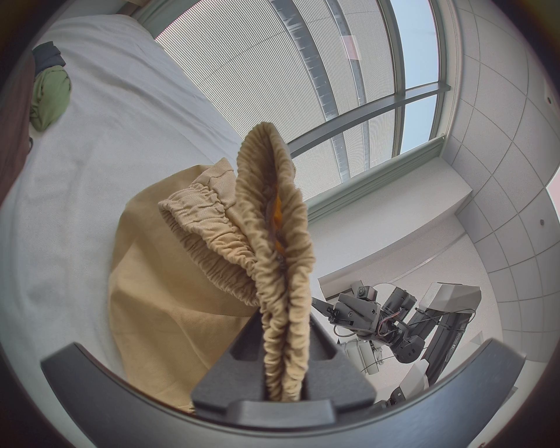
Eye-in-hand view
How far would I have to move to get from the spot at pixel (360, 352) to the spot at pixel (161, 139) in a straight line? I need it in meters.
about 3.01 m
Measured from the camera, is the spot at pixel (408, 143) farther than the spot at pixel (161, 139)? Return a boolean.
true
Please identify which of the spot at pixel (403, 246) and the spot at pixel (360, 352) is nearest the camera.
the spot at pixel (360, 352)
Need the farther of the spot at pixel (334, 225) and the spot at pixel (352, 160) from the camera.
the spot at pixel (334, 225)
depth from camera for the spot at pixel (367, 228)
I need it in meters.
about 1.83 m
